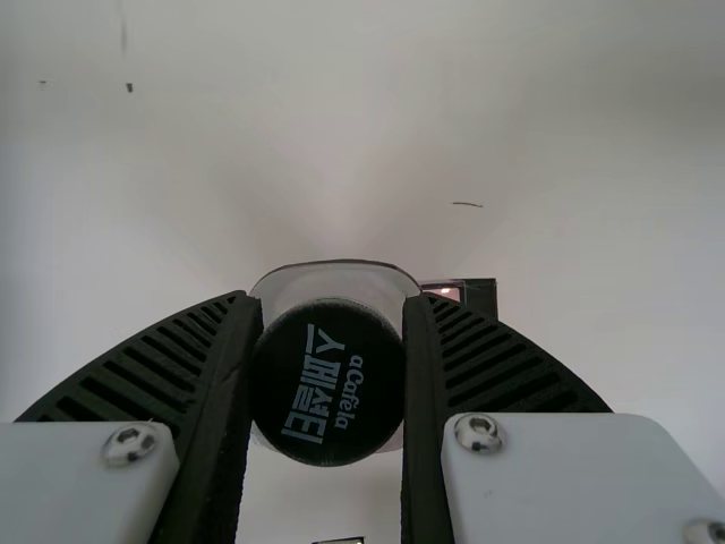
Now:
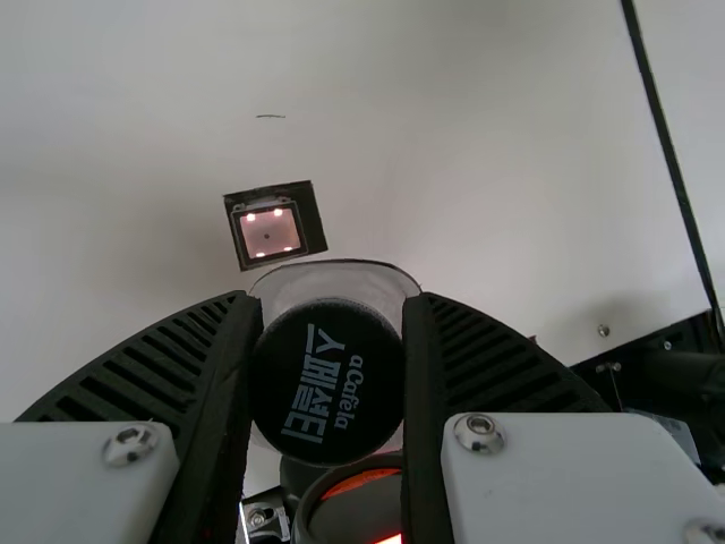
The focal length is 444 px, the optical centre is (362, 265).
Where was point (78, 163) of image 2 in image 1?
[274, 230]
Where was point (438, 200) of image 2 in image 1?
[631, 319]
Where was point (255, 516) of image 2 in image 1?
out of view
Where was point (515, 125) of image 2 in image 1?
out of view
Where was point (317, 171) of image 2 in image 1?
[504, 269]
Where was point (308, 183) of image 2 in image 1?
[493, 280]
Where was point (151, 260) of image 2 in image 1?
hidden
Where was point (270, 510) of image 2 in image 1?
out of view
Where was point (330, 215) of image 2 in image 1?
[508, 319]
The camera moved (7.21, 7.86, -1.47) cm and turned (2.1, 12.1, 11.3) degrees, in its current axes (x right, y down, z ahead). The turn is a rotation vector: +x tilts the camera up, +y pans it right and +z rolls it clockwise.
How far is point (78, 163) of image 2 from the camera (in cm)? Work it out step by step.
Same point in image 1: (274, 230)
Lens distortion: small
Corrected for the turn = (274, 230) rotated by (-2.1, -12.1, -11.3) degrees = (167, 273)
Disparity in y = 273 - 163 = 110 px
Pixels from centre = 273 - 265 = 8 px
Depth = (focal length * move down - pixels from centre * move ahead) / disparity = (444 * 7.86 - 8 * (-1.47)) / 110 = (3489.84 - (-11.76)) / 110 = 3501.6 / 110 = 31.8 cm
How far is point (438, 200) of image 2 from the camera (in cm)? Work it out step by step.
Same point in image 1: (631, 319)
Lens distortion: small
Corrected for the turn = (631, 319) rotated by (-2.1, -12.1, -11.3) degrees = (523, 289)
Disparity in y = 289 - 200 = 89 px
Pixels from centre = 289 - 265 = 24 px
Depth = (focal length * move down - pixels from centre * move ahead) / disparity = (444 * 7.86 - 24 * (-1.47)) / 89 = (3489.84 - (-35.28)) / 89 = 3525.12 / 89 = 39.6 cm
